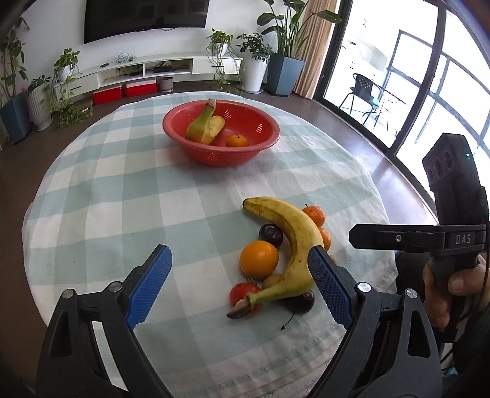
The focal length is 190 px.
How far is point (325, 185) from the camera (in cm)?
30.6
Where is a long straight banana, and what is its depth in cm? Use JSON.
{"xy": [303, 235], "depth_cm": 17.2}
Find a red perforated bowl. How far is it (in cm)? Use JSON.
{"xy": [247, 120], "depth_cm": 35.5}
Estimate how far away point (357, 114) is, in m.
2.148
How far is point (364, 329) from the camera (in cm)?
4.2
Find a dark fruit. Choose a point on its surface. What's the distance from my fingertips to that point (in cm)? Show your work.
Where the fingertips would meet: pixel (238, 244), depth ≈ 13.1 cm
Dark fruit: pixel (269, 232), depth ≈ 20.0 cm
Forward = object depth - fingertip depth = 20.0 - 13.1 = 6.9 cm
Right of the fingertips ≈ 3.4 cm
Down from the fingertips ≈ 0.6 cm
Distance = √(forward² + right² + down²) = √(6.9² + 3.4² + 0.6²) = 7.7 cm
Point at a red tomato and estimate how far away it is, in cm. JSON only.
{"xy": [237, 293], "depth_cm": 15.0}
